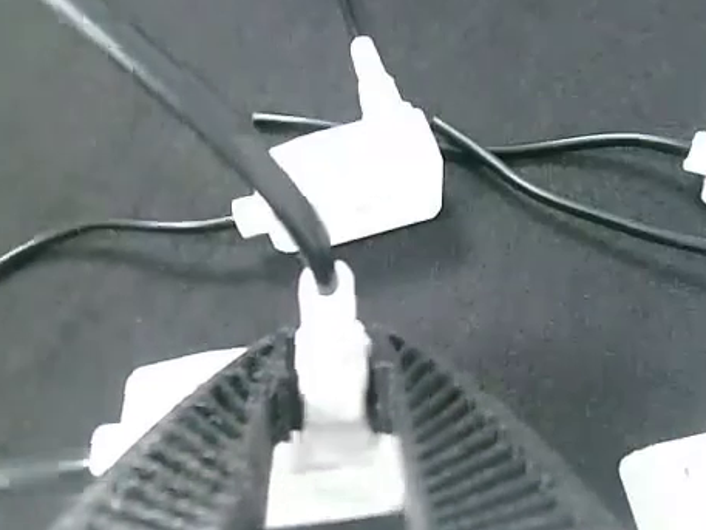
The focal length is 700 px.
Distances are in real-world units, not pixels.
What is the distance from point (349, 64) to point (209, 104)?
136mm

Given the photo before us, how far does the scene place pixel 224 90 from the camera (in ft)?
0.750

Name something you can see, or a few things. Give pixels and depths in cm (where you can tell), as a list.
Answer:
- white plug [331,319]: 12.6 cm
- black cable [150,71]

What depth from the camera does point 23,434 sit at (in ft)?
0.632

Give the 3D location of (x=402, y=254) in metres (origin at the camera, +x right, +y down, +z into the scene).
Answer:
(0.014, -0.003, 0.200)

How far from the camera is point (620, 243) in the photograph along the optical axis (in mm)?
195

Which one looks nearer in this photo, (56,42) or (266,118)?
(266,118)

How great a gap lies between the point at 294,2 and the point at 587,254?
0.425 ft

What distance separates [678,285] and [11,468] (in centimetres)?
18.5

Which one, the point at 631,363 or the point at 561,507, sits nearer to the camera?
the point at 561,507

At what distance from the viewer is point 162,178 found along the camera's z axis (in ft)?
0.717

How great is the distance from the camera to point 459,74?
8.73 inches

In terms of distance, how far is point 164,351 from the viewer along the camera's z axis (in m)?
0.197

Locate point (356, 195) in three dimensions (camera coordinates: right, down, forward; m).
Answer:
(0.001, -0.018, 0.181)

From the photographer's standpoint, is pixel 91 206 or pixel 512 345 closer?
pixel 512 345

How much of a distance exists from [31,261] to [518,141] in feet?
0.491

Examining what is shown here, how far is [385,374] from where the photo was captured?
123mm

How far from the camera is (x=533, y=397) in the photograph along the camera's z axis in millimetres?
182
